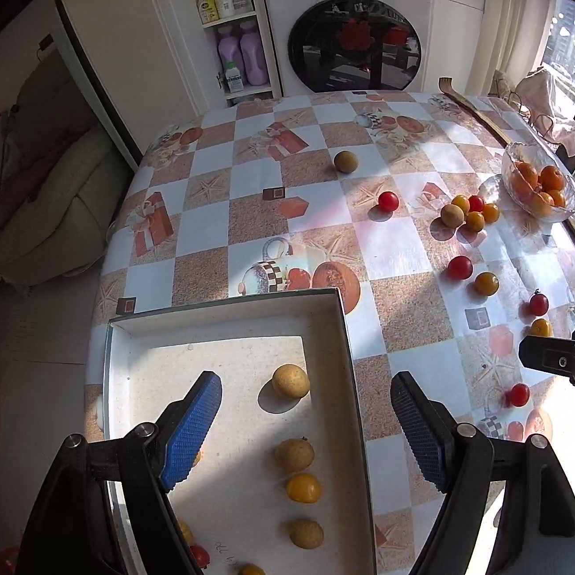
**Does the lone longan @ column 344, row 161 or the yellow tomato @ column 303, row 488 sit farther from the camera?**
the lone longan

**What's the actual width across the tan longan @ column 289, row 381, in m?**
0.03 m

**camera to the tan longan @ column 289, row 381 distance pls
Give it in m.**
0.19 m

